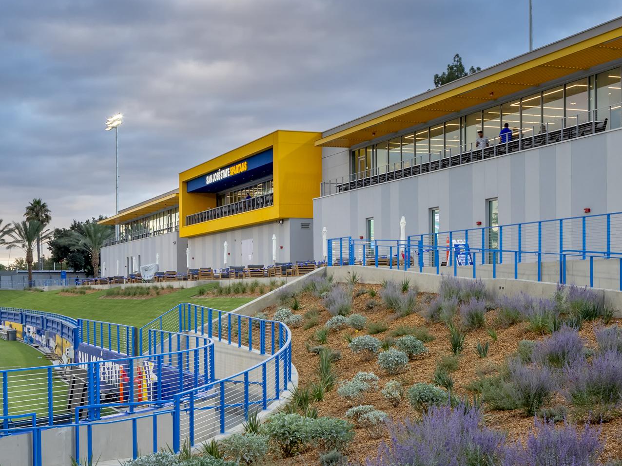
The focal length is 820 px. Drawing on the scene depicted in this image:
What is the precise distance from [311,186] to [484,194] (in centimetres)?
1836

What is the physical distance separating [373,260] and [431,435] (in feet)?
84.6

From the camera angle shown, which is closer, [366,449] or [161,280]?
[366,449]

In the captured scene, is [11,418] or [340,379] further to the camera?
[340,379]

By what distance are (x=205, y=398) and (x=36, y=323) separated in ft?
93.0

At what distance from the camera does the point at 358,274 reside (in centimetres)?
2855

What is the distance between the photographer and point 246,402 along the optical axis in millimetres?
13185

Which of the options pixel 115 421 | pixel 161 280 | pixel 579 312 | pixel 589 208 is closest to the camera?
pixel 115 421

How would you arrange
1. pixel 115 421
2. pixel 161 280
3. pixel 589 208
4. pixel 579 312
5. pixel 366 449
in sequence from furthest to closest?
1. pixel 161 280
2. pixel 589 208
3. pixel 579 312
4. pixel 115 421
5. pixel 366 449

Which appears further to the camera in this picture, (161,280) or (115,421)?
(161,280)

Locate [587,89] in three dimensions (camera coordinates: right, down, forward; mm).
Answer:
(10017, -5207, 29346)

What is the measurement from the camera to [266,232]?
2031 inches

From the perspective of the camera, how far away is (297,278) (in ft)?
101

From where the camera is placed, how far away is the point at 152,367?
18.1 m

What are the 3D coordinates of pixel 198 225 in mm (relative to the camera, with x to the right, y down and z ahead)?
(-8598, -604, 62431)

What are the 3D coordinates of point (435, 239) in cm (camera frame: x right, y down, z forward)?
(434, 23, 2844)

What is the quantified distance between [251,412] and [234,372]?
802 cm

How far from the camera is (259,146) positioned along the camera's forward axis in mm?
50353

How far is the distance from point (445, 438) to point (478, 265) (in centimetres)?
1642

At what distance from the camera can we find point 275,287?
33.8 metres

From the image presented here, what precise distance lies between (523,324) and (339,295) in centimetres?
851

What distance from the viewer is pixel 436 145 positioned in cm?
3866

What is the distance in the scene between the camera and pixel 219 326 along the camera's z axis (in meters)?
22.6
